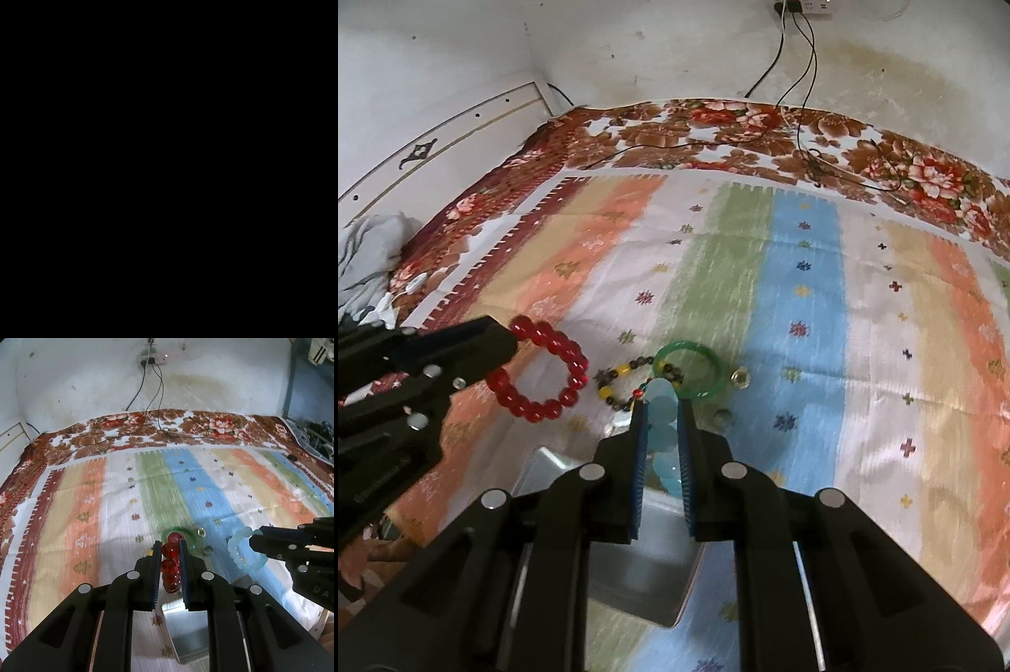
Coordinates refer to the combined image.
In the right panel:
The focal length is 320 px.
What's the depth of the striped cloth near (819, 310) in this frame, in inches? 14.3
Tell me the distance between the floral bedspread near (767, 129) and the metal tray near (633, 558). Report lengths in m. 0.971
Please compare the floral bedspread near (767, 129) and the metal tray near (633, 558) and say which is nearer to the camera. metal tray
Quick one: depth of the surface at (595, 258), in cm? 45.8
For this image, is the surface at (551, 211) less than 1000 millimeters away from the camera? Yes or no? Yes.
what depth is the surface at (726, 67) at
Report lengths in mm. 718
